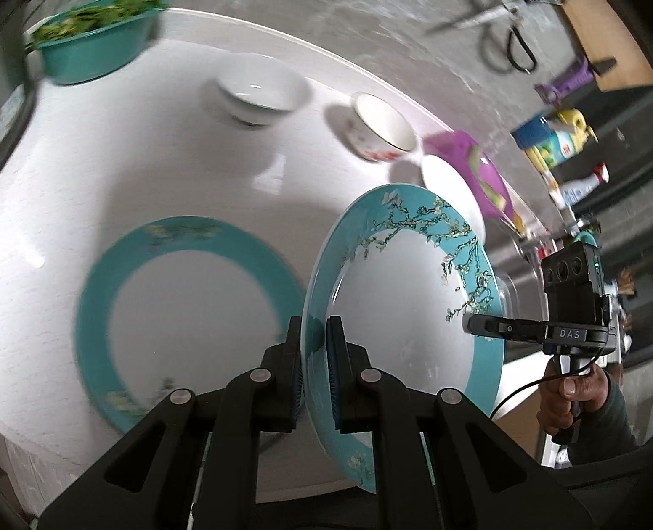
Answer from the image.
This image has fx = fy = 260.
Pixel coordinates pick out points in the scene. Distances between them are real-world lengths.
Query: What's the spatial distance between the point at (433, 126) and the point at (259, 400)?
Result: The Euclidean distance from the point at (433, 126) to the point at (259, 400) measures 0.610 meters.
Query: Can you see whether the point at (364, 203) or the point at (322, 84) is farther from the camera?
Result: For the point at (364, 203) versus the point at (322, 84), the deeper object is the point at (322, 84).
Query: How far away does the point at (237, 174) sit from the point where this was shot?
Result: The distance from the camera to the point at (237, 174) comes out to 0.251 meters.
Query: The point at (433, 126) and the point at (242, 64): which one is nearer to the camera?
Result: Between the point at (433, 126) and the point at (242, 64), the one closer to the camera is the point at (242, 64).
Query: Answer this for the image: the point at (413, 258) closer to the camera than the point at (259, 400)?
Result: No.
